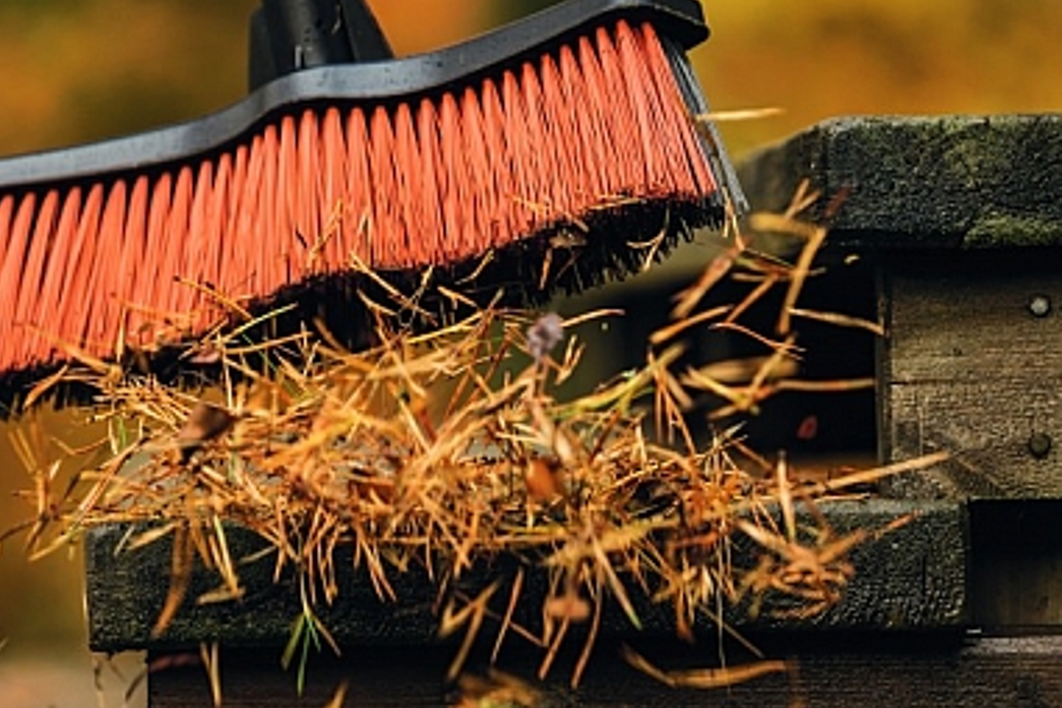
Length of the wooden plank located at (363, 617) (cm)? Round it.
31 centimeters
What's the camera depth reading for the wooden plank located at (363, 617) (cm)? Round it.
111 centimeters
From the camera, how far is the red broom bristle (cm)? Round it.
120 centimeters
